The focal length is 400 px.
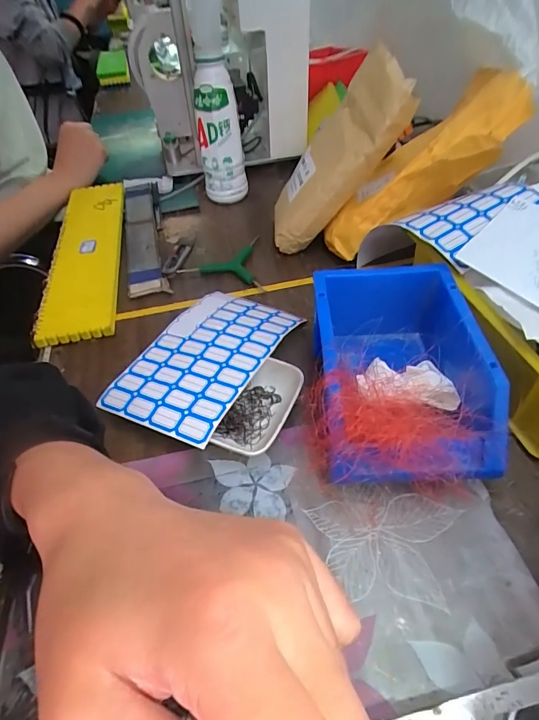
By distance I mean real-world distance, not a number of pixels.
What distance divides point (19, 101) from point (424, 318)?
2.451 feet

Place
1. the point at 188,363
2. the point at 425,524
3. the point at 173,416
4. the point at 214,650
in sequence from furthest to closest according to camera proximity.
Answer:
the point at 188,363, the point at 173,416, the point at 425,524, the point at 214,650

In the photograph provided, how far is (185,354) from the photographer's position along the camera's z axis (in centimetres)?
38.6

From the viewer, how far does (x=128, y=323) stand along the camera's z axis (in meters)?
0.462

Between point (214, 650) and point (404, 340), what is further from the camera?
point (404, 340)

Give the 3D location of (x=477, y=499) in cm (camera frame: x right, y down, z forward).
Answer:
(15.3, 10.3, 29.5)

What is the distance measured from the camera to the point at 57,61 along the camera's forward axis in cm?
126.7

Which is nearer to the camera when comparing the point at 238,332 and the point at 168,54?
the point at 238,332

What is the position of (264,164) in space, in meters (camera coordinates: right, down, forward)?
(-0.008, -0.348, 0.715)

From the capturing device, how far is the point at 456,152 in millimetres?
409

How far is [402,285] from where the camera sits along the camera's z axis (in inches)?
14.56

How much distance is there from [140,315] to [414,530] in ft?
1.175

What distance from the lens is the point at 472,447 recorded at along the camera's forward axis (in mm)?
276

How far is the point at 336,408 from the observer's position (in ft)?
0.871

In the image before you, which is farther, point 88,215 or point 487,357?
point 88,215

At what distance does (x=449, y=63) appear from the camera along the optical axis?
74.2 centimetres

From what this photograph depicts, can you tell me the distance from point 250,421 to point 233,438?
21 millimetres

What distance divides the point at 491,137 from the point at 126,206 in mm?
499

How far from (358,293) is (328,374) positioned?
129 mm

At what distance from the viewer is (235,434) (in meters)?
0.341

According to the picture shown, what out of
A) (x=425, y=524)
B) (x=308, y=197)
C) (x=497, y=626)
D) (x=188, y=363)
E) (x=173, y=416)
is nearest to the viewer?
(x=497, y=626)

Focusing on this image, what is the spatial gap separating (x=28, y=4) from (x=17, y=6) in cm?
4.4

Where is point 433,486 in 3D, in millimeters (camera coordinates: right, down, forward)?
(123, 95, 302)
